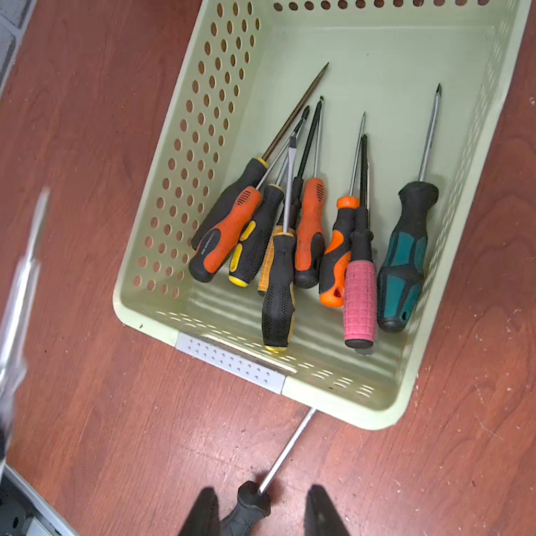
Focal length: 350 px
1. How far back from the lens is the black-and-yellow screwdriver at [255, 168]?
Around 12.2 in.
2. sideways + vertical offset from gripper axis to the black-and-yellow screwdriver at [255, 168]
0.1 in to the left, 1.9 in up.
